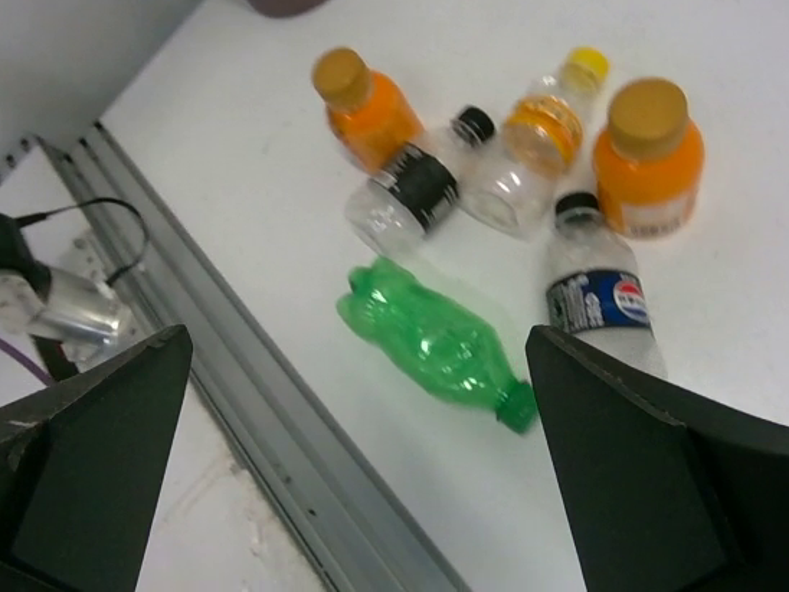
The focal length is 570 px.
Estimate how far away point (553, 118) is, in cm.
38.9
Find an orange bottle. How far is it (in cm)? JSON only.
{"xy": [650, 153], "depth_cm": 30.6}
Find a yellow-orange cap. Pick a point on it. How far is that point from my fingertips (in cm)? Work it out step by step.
Where the fingertips would meet: pixel (356, 339), depth ≈ 14.9 cm
Yellow-orange cap: pixel (339, 72), depth ≈ 40.1 cm
Forward = object depth - fingertip depth = 40.1 - 14.9 = 25.2 cm
Right of the fingertips ≈ -1.6 cm
Down from the fingertips ≈ -14.9 cm
Straight-line distance = √(forward² + right² + down²) = √(25.2² + (-1.6)² + (-14.9)²) = 29.3 cm
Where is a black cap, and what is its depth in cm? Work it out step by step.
Location: (474, 124)
Edges: (460, 112), (487, 138)
Size in pixels = √((487 - 460)² + (138 - 112)²) = 37 px
Real size ≈ 3.0 cm
Depth = focal length × real size / size in pixels = 570 × 3.0 / 37 = 46.2 cm
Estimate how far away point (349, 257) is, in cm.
48.2
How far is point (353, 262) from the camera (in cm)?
47.9
